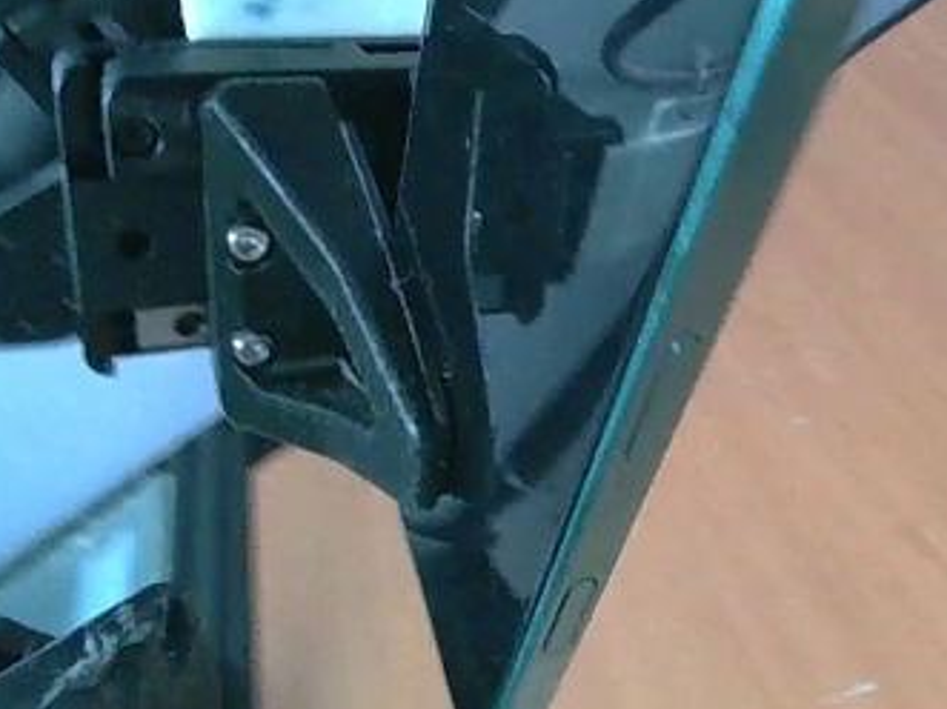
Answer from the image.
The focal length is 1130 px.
Looking at the image, how far left or right of the fingertips is the phone? Left 0.2 cm
What's the distance to the phone from the camera position? Roughly 9.2 cm
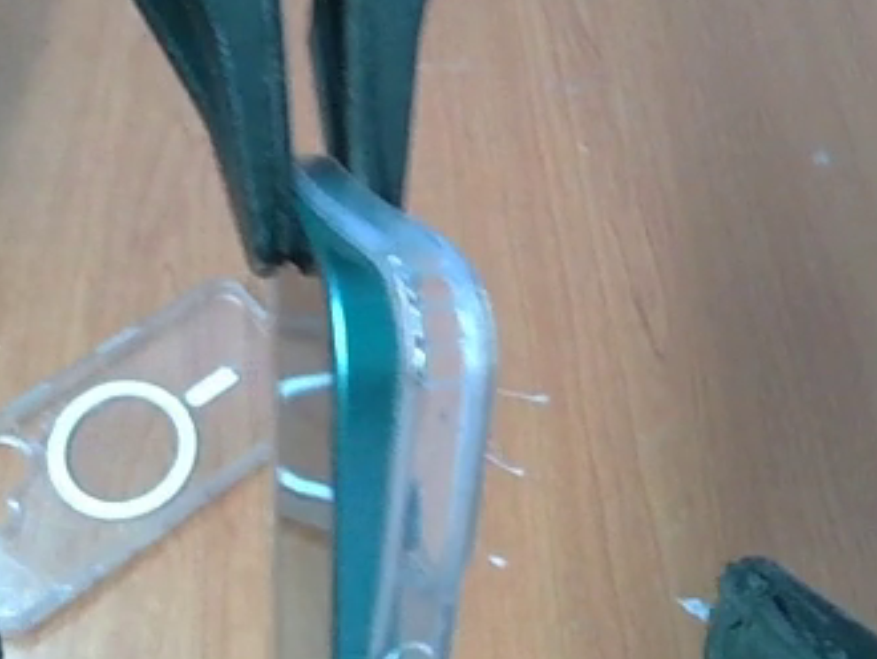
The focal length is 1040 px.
Looking at the image, how far left or right of the fingertips is the phone? Right 0.4 cm
What's the distance to the phone from the camera position? Roughly 11.9 cm
